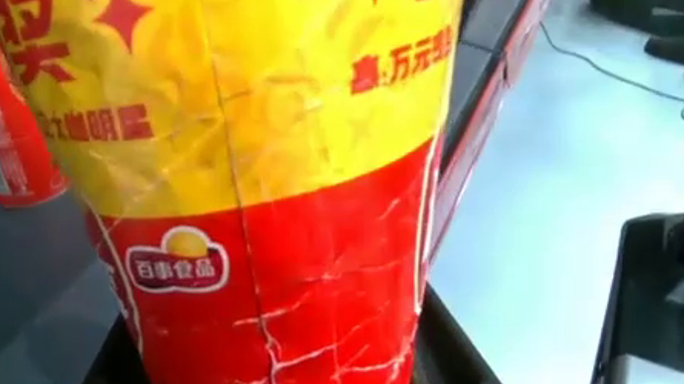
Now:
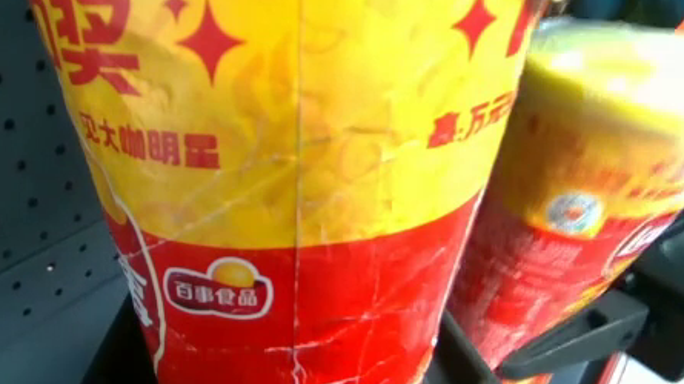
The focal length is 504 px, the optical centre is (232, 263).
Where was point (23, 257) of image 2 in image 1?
out of view
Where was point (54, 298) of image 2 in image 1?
out of view
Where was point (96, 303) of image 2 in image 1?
out of view
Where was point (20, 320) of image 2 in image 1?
out of view
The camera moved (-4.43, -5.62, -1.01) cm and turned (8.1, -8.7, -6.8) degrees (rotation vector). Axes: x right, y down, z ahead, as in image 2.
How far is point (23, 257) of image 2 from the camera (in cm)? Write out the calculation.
In image 1: out of view, so can't triangulate
Depth ≈ 30.8 cm
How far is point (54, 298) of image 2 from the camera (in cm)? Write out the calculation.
In image 1: out of view, so can't triangulate
Depth ≈ 34.0 cm
